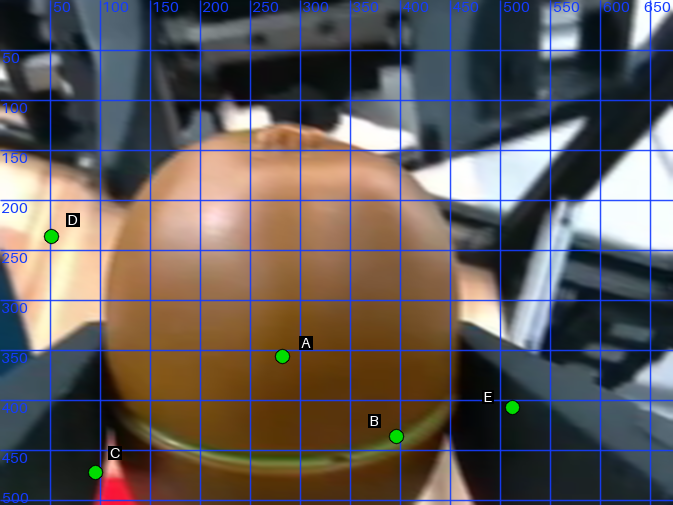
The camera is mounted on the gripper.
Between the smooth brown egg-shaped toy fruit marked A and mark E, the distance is 3.1 centimetres.
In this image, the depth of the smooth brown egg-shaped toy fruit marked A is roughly 7.9 centimetres.
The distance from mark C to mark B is 4.1 centimetres.
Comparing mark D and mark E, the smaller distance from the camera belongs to mark E.
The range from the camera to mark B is 8.8 centimetres.
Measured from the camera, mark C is 9.1 centimetres away.
